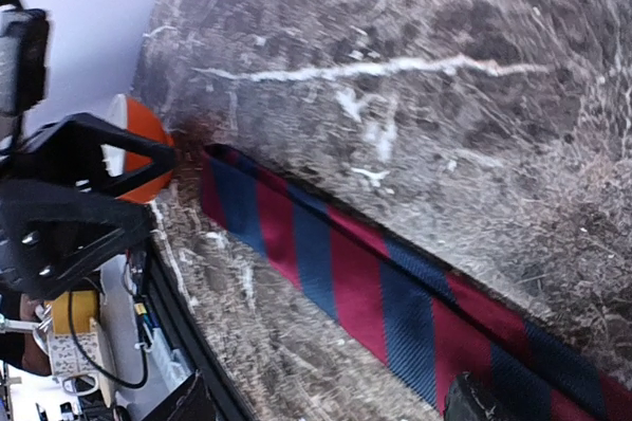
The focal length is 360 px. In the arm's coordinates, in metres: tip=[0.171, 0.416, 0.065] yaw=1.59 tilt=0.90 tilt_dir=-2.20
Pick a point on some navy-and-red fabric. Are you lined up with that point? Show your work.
Navy-and-red fabric: pixel (414, 312)
Where the gripper would land, going straight down: (409, 358)
Gap right in the image ≈ 0.000 m
Gap up in the image ≈ 0.018 m
Image right, in the arm's axes = (cos(yaw), sin(yaw)) = (cos(1.59), sin(1.59)) = (-0.019, 1.000)
Image up, in the arm's axes = (-sin(yaw), cos(yaw)) = (-1.000, -0.019)
Move = gap right × image right + gap up × image up = 0.000 × (-0.019, 1.000) + 0.018 × (-1.000, -0.019) = (-0.018, 0.000) m
Goal = tip + move = (0.171, 0.416) + (-0.018, 0.000) = (0.153, 0.416) m
Distance to move = √((-0.018)² + 0.000²) = 0.018 m
Lined up (within 0.02 m)? 0.018 < 0.02, so yes
